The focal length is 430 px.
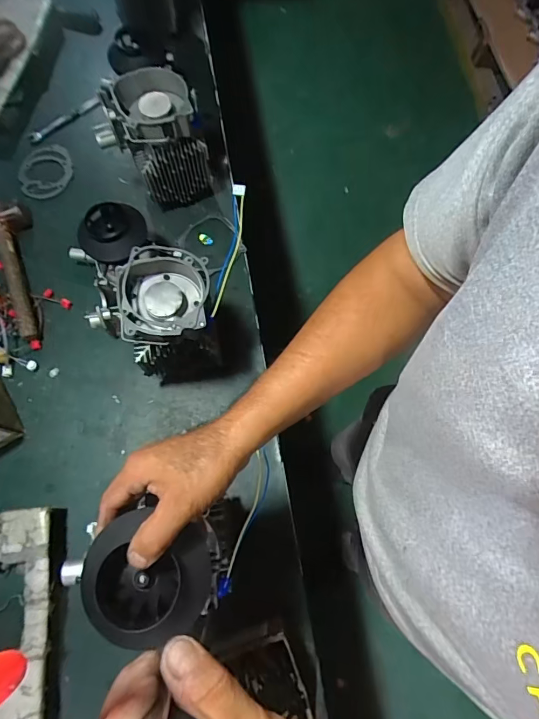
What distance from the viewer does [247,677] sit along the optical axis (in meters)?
0.599

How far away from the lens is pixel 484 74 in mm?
1987

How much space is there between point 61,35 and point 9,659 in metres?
1.228

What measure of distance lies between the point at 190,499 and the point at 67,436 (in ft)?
1.498

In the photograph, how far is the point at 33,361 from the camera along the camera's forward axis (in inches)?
28.81

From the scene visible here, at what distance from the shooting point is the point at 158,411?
28.51 inches

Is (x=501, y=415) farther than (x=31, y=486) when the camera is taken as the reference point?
No

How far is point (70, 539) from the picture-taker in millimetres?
639

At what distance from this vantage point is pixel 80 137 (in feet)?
2.980

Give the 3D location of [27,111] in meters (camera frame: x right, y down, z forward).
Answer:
(-0.541, -0.556, 0.963)

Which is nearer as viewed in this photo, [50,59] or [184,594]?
[184,594]

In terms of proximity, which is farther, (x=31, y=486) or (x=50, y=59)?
(x=50, y=59)

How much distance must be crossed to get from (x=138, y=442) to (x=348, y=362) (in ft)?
1.498

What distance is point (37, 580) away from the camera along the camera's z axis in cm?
58.9

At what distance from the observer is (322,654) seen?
1.239 meters

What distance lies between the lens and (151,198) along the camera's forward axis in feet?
2.670

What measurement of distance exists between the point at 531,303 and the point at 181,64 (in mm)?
1073

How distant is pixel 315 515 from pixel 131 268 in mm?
1057

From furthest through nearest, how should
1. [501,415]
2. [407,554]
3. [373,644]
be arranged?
[373,644] > [407,554] > [501,415]

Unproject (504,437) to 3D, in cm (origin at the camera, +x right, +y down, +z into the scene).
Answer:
(11.0, 3.7, 20.1)

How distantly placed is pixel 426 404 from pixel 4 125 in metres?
1.030

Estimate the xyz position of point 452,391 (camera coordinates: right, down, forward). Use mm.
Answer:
(101, 17, 237)

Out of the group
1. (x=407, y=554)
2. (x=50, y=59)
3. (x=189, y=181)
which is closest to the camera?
(x=407, y=554)
